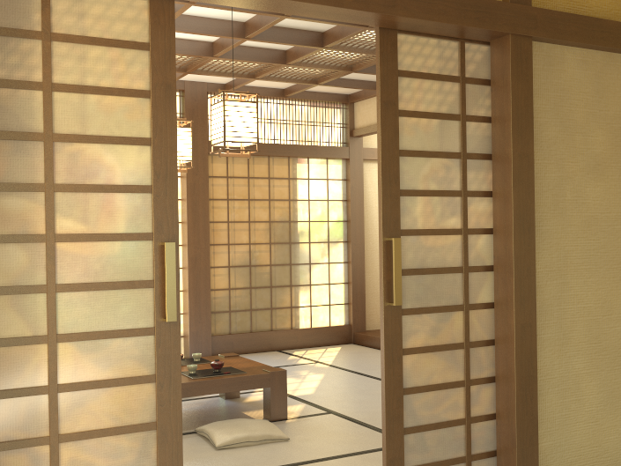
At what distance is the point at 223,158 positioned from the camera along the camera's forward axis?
28.6ft

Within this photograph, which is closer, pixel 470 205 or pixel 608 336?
pixel 470 205

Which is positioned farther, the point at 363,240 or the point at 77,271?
the point at 363,240

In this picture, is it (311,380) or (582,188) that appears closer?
(582,188)

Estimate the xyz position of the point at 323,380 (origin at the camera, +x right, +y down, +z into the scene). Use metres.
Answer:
(0.12, 1.32, 7.02)

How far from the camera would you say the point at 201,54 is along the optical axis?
691 centimetres

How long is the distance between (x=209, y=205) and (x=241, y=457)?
4402 millimetres

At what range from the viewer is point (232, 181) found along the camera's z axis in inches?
345

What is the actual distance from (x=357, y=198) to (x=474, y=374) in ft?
19.1

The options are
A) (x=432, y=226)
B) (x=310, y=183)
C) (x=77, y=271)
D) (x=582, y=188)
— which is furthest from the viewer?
(x=310, y=183)

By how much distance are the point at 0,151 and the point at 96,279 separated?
0.56m

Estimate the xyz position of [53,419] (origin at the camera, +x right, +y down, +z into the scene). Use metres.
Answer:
(-0.92, 0.67, 2.81)

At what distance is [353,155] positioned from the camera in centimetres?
940

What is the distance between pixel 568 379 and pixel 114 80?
255 centimetres

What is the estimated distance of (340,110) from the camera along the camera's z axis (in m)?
9.43

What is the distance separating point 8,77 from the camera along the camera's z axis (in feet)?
9.06

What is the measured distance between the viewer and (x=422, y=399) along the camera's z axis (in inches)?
141

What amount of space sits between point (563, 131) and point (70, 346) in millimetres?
2503

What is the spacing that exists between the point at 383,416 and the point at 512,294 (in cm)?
82

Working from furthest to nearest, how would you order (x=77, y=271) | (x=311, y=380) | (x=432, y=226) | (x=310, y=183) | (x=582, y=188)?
(x=310, y=183) → (x=311, y=380) → (x=582, y=188) → (x=432, y=226) → (x=77, y=271)

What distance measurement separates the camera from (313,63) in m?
7.43

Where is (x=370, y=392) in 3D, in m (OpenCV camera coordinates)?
(0.50, 1.32, 6.43)

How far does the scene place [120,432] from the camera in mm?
2924
